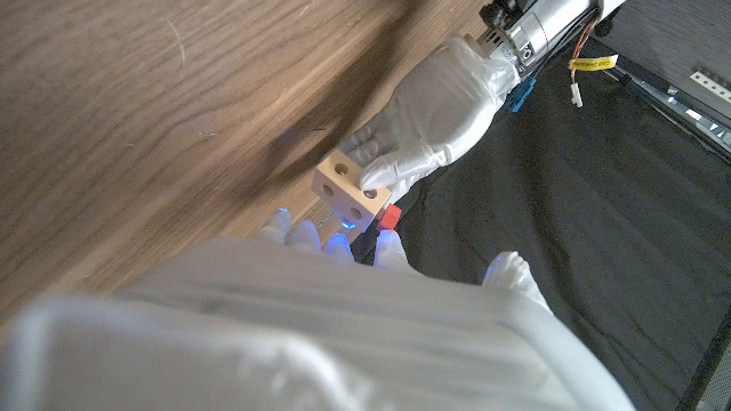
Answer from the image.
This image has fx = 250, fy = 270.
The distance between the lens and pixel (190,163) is 189mm.
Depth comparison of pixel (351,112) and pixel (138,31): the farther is pixel (351,112).
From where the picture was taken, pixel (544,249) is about 704mm away.
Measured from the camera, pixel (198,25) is 140mm away.
